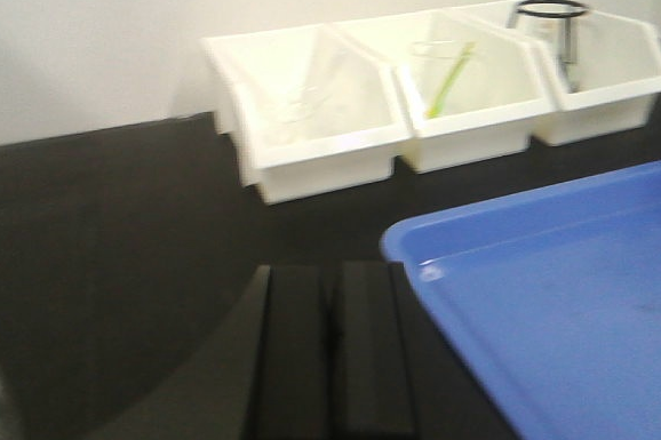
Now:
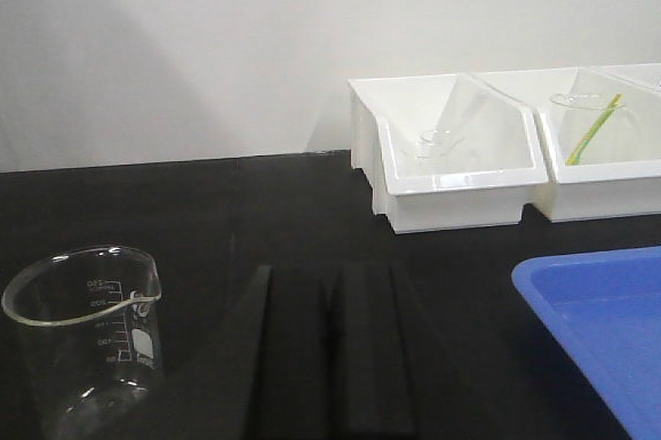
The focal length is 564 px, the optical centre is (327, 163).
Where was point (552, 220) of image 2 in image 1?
[420, 170]
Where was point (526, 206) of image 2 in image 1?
[395, 158]
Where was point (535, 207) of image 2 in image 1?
[403, 159]
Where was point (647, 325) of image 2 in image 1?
[506, 272]
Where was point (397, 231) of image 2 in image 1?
[269, 202]
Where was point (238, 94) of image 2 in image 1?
[80, 61]
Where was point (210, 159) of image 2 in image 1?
[58, 137]
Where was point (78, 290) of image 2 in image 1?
out of view
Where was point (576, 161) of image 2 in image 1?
[437, 111]
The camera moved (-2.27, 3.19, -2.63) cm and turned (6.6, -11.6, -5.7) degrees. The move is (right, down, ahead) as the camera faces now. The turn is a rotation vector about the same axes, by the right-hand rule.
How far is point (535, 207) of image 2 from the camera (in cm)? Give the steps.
In image 1: (403, 159)
Lens distortion: small
With the camera's turn undone = (403, 159) rotated by (-6.6, 11.6, 5.7) degrees = (522, 240)
Disparity in y = 240 - 207 = 33 px
Pixels from centre = 240 - 163 = 77 px
Depth = (focal length * move down - pixels from centre * move ahead) / disparity = (564 * 3.19 - 77 * (-2.63)) / 33 = (1799.16 - (-202.51)) / 33 = 2001.67 / 33 = 60.7 cm
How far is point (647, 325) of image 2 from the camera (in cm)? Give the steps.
In image 1: (506, 272)
Lens distortion: small
With the camera's turn undone = (506, 272) rotated by (-6.6, 11.6, 5.7) degrees = (634, 381)
Disparity in y = 381 - 325 = 56 px
Pixels from centre = 381 - 163 = 218 px
Depth = (focal length * move down - pixels from centre * move ahead) / disparity = (564 * 3.19 - 218 * (-2.63)) / 56 = (1799.16 - (-573.34)) / 56 = 2372.5 / 56 = 42.4 cm
